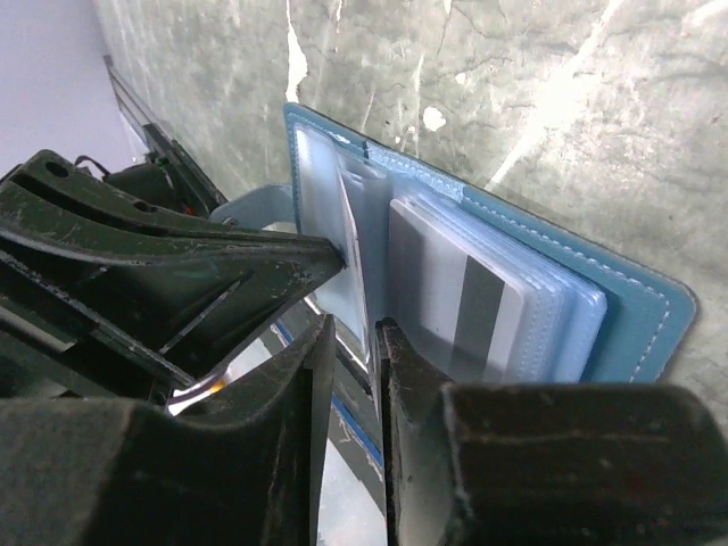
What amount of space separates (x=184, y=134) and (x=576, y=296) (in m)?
0.37

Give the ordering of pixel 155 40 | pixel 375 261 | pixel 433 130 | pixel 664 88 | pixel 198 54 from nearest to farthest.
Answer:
pixel 664 88 → pixel 433 130 → pixel 375 261 → pixel 198 54 → pixel 155 40

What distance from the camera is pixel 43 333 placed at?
0.490 feet

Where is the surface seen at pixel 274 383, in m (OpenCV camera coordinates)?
(-0.019, 0.022, 0.088)

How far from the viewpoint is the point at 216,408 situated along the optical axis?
0.07 metres

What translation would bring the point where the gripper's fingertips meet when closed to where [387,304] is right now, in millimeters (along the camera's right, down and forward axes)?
(8, -4, 12)

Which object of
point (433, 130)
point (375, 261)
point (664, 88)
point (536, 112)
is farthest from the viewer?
point (375, 261)

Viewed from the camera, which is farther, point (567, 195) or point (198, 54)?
point (198, 54)

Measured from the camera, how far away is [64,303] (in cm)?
15.3

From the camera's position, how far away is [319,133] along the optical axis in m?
0.17

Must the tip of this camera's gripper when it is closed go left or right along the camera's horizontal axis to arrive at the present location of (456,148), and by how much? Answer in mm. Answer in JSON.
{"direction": "right", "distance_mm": 26}

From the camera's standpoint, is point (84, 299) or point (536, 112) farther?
point (84, 299)

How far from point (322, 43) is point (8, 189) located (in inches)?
4.54

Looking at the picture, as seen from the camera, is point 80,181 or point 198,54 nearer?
point 80,181

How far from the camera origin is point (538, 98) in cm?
9.5

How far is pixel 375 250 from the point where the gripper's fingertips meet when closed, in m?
0.02

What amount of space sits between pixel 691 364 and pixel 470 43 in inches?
3.30

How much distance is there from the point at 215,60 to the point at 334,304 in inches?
6.10

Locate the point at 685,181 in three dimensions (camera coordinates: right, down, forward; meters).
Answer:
(0.055, -0.015, 0.077)

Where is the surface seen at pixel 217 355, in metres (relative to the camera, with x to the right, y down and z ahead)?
(-0.065, 0.036, 0.187)

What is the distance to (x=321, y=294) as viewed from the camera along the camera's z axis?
22.5cm

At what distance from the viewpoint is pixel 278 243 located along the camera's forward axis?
176mm

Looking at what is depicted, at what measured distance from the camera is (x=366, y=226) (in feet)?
0.48

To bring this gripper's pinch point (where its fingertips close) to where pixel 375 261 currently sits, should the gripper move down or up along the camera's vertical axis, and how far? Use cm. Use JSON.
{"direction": "up", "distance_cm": 2.0}

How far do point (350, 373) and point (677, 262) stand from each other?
0.618 feet

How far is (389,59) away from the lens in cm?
13.0
